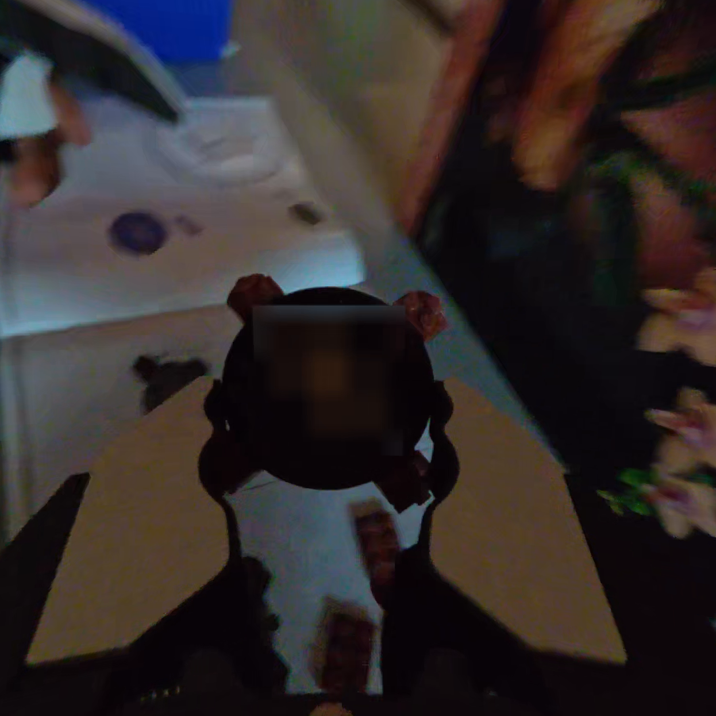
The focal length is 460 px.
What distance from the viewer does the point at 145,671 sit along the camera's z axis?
0.184ft

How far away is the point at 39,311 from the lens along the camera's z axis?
20.6 cm

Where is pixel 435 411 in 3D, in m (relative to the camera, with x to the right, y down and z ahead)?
(0.019, 0.015, 0.117)

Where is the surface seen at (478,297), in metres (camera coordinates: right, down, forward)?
(0.062, -0.028, 0.252)

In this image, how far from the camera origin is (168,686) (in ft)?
0.198

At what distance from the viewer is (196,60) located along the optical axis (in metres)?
0.384

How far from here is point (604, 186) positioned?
181 mm

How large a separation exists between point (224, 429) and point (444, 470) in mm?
61

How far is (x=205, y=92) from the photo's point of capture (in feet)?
1.179

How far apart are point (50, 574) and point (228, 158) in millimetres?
299

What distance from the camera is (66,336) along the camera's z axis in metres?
0.206

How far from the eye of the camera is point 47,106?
0.178 m

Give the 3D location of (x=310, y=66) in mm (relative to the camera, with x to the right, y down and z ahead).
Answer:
(-41, -235, 417)

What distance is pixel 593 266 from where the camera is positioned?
189mm
